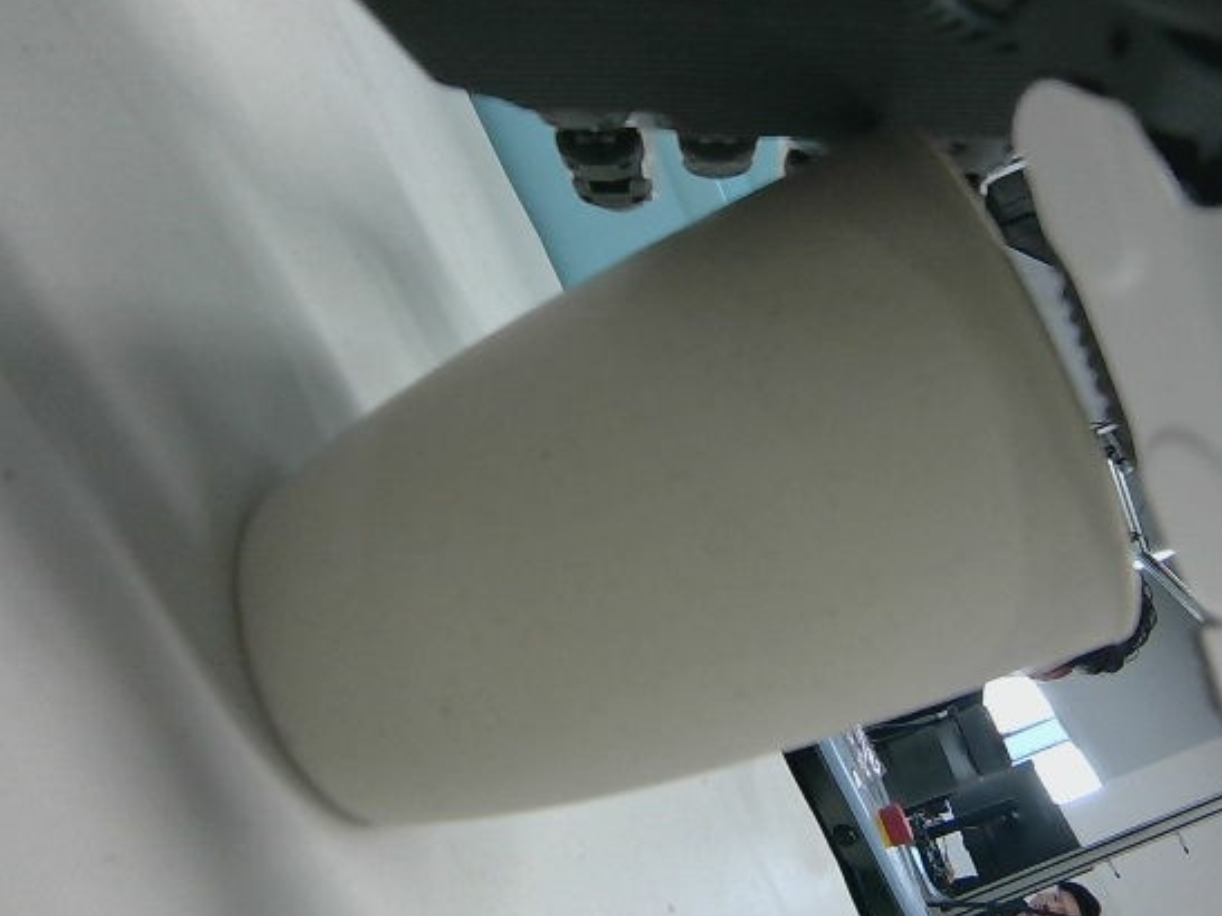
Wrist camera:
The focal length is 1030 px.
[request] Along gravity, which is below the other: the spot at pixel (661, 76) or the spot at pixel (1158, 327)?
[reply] The spot at pixel (661, 76).
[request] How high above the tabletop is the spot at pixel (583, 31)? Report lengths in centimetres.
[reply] 7.4 cm.
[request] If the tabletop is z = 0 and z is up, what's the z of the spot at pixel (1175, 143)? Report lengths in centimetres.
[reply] 11.0 cm.
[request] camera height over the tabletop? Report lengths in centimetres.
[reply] 7.8 cm.
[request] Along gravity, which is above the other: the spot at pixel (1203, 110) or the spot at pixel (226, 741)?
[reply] The spot at pixel (1203, 110).
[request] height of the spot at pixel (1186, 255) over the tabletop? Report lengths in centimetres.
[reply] 10.8 cm.
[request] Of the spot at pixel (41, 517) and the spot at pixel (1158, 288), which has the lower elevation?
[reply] The spot at pixel (41, 517).
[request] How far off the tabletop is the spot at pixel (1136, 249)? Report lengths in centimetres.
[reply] 10.6 cm.
